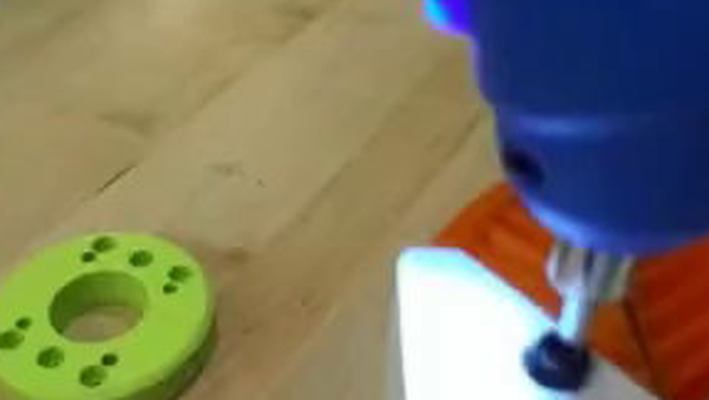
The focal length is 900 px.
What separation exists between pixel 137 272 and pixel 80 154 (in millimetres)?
117

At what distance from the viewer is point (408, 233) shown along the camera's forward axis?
16.65 inches

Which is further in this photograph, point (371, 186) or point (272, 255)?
point (371, 186)

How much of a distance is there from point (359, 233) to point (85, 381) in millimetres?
142

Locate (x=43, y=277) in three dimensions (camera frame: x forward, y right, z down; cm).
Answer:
(37.1, -12.7, 3.2)

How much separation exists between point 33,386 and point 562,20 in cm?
27.7

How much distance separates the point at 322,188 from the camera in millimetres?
448

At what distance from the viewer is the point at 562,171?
5.08 inches

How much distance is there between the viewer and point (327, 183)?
451 millimetres

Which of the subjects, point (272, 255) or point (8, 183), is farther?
point (8, 183)

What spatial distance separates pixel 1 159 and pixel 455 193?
23.2 centimetres

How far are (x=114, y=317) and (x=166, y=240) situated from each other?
0.168ft

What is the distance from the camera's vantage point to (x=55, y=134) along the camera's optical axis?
478 mm

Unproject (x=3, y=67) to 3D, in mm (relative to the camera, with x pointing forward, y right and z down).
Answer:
(525, -206, -78)

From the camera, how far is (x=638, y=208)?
12.8 centimetres

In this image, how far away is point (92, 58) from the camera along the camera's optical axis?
0.536m

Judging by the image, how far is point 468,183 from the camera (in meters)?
0.452

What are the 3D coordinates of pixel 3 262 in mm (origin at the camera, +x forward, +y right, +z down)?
(405, -157, 28)

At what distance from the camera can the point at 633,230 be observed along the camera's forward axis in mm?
132

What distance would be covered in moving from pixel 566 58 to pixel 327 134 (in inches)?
14.45
